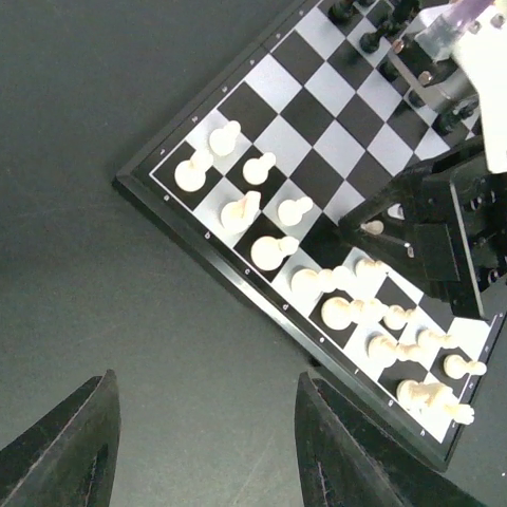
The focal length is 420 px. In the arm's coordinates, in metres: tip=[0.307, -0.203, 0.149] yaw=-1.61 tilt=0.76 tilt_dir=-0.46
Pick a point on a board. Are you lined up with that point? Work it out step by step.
Board: at (332, 158)
Going straight down, the gripper lands at: (117, 372)
Offset right in the picture ≈ 0.133 m
Offset up in the picture ≈ 0.139 m
Picture right, in the arm's axes = (cos(yaw), sin(yaw)) = (cos(-1.61), sin(-1.61)) = (-0.039, -0.999)
Picture up, in the arm's axes = (-sin(yaw), cos(yaw)) = (0.999, -0.039)
Move = offset right × picture right + offset up × picture up = 0.133 × (-0.039, -0.999) + 0.139 × (0.999, -0.039) = (0.134, -0.138) m
Goal = tip + move = (0.307, -0.203) + (0.134, -0.138) = (0.441, -0.341) m
Length of the move = √(0.134² + (-0.138)²) = 0.192 m
Lined up (within 0.02 m)? 0.192 ≥ 0.02, so no
